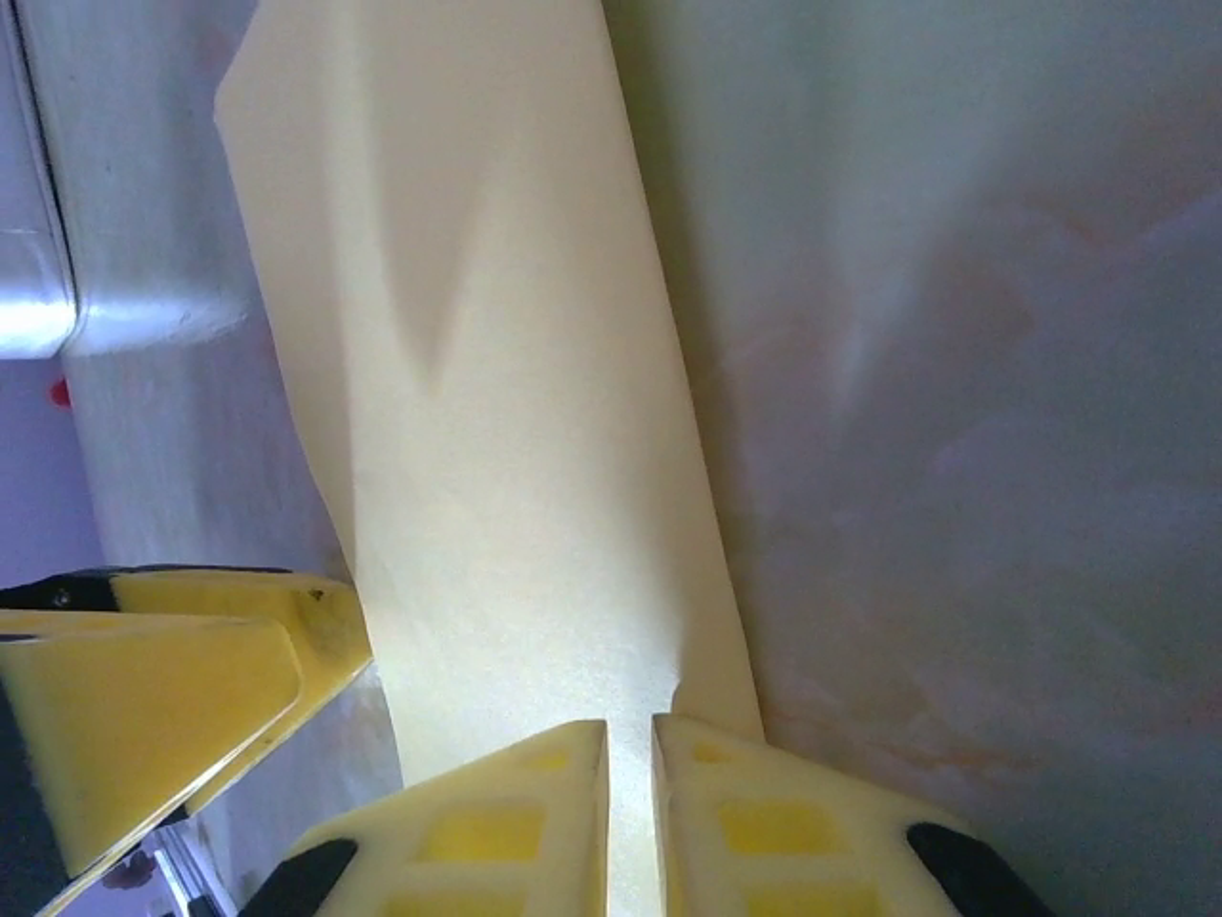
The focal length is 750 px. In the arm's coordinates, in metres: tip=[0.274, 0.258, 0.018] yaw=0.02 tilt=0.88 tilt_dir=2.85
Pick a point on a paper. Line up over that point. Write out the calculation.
Paper: at (434, 167)
Going straight down, the gripper lands at: (672, 729)
Offset right in the picture ≈ -0.047 m
Offset up in the picture ≈ 0.077 m
Picture right, in the arm's axes = (cos(yaw), sin(yaw)) = (cos(0.02), sin(0.02)) = (1.000, 0.020)
Picture up, in the arm's axes = (-sin(yaw), cos(yaw)) = (-0.020, 1.000)
Move = offset right × picture right + offset up × picture up = -0.047 × (1.000, 0.020) + 0.077 × (-0.020, 1.000) = (-0.049, 0.076) m
Target = tip + move = (0.274, 0.258) + (-0.049, 0.076) = (0.225, 0.334) m
Length of the move = √((-0.049)² + 0.076²) = 0.090 m
Lined up before moving (within 0.02 m)? 0.090 ≥ 0.02, so no
